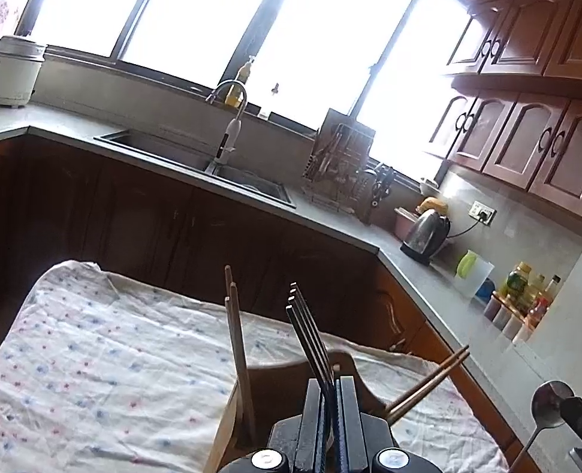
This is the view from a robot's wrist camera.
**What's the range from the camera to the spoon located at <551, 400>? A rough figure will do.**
approx. 193 mm

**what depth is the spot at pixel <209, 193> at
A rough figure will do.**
approx. 1242 mm

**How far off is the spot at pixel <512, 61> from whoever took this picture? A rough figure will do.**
approx. 1197 mm

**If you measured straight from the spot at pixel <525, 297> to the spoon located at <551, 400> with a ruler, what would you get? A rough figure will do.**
approx. 1237 mm

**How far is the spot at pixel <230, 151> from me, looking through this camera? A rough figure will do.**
approx. 1609 mm

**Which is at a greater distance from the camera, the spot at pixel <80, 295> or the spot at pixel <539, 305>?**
the spot at pixel <539, 305>

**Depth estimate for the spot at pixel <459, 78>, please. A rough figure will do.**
approx. 1603 mm

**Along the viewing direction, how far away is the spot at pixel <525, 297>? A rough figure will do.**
approx. 1200 mm

